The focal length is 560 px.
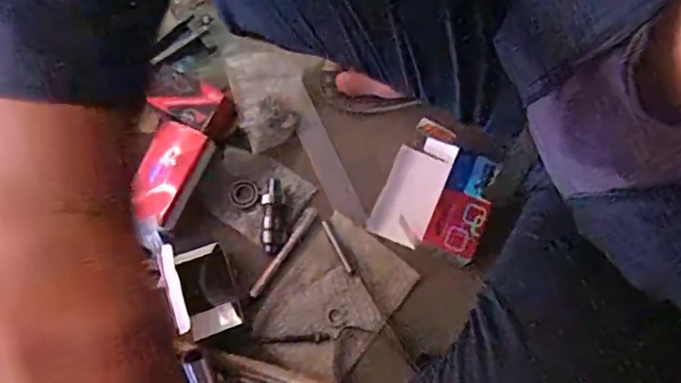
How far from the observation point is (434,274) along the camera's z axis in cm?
70.9

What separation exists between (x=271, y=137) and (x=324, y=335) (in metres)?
0.261

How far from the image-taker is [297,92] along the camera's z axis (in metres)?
0.740

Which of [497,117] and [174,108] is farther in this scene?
[174,108]

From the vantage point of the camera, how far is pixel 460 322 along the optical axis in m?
0.684

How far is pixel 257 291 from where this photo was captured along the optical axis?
2.296 feet

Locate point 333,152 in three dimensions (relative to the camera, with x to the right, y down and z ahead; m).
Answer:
(-0.010, -0.052, 0.760)

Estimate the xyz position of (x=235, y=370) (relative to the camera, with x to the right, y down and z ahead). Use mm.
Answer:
(-124, 210, 663)

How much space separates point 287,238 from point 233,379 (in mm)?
179

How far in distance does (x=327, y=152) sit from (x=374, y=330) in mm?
240

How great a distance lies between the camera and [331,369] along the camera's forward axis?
0.674 m

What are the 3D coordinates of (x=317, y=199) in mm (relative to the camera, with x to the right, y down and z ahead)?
(-30, 11, 737)

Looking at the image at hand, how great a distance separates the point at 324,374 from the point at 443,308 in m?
0.165

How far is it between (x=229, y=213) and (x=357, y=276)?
0.600ft

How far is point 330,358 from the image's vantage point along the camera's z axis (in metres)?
0.680

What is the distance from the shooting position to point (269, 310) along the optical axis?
2.277 ft

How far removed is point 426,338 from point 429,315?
0.028 metres

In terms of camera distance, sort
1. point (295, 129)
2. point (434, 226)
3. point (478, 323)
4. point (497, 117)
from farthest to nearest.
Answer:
point (295, 129) → point (434, 226) → point (497, 117) → point (478, 323)

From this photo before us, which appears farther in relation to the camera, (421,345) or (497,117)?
(421,345)

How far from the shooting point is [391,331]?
69.0 centimetres

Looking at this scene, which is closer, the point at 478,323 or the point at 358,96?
the point at 478,323

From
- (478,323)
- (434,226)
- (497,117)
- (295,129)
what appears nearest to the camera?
(478,323)

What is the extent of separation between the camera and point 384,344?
0.686 meters
